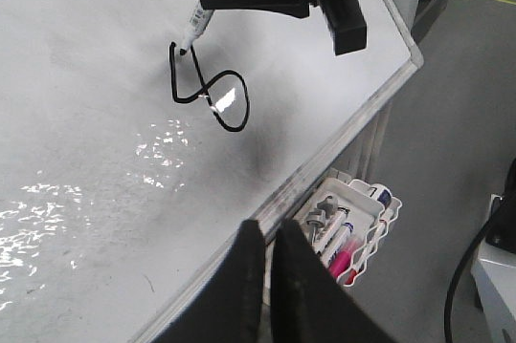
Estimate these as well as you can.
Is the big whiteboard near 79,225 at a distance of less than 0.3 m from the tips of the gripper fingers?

yes

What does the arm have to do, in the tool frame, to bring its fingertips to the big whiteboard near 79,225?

0.107 m to the left, 0.079 m down and 0.136 m forward

